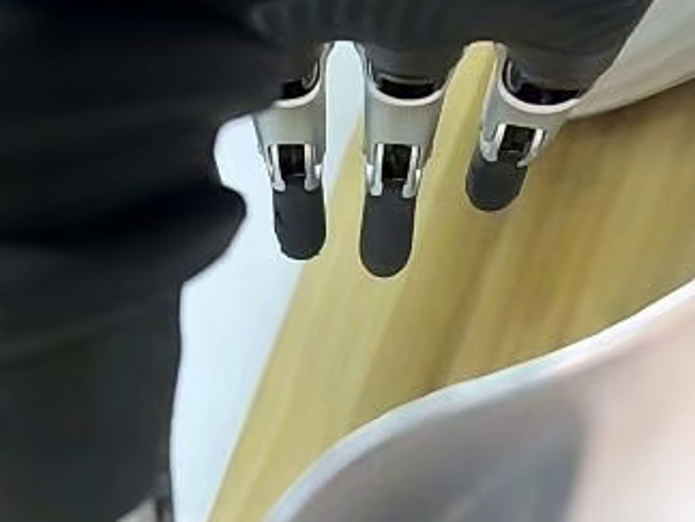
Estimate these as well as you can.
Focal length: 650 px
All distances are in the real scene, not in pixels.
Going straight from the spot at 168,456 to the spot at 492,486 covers 11.2 centimeters.
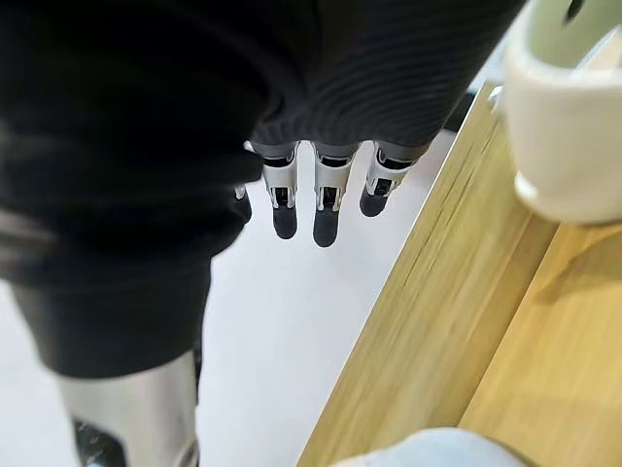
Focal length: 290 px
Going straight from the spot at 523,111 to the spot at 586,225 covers 6.8 centimeters.
